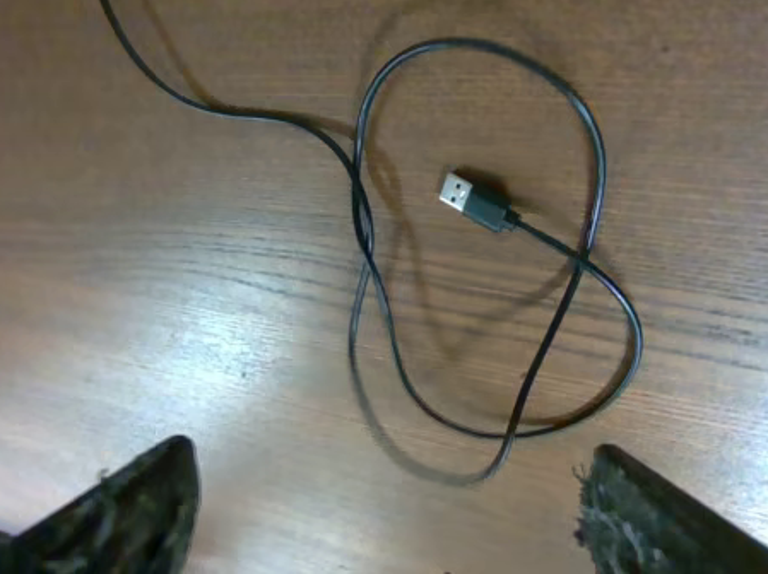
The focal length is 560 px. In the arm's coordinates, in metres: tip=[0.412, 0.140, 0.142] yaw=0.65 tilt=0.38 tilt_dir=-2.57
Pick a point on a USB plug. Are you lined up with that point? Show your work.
USB plug: at (472, 199)
Where the gripper would land: (533, 221)
Gap right in the picture ~ -0.024 m
Gap up in the picture ~ 0.008 m
Picture right, in the arm's axes = (cos(yaw), sin(yaw)) = (cos(0.65), sin(0.65)) = (0.796, 0.605)
Picture up, in the arm's axes = (-sin(yaw), cos(yaw)) = (-0.605, 0.796)
Move = gap right * picture right + gap up * picture up = -0.024 * (0.796, 0.605) + 0.008 * (-0.605, 0.796) = (-0.024, -0.008) m
Goal = tip + move = (0.412, 0.140) + (-0.024, -0.008) = (0.388, 0.132) m
Distance to move = sqrt((-0.024)**2 + (-0.008)**2) = 0.025 m
Lined up (within 0.02 m)? 0.025 >= 0.02, so no
